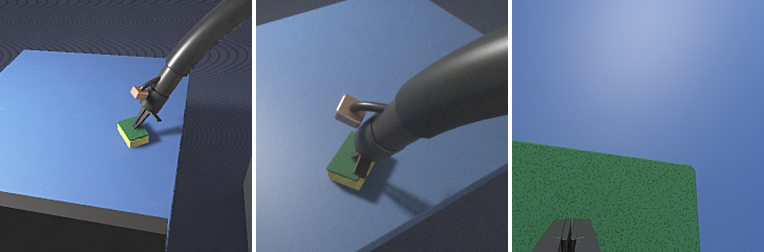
The distance between the camera and the point at (554, 143) comes out to 16.1 cm.
The photo places the sponge located at (572, 185) at a depth of 11.9 cm.
The camera is separated from the point at (524, 17) by 19.3 cm.
Judging by eye, the point at (553, 142) is 16.1 cm from the camera.
Judging by eye, the point at (668, 158) is 17.9 cm from the camera.
Relative to the camera, the point at (532, 184) sits at a depth of 11.5 cm.
The direct distance between the sponge located at (572, 185) and the point at (668, 158) works out to 7.6 cm.
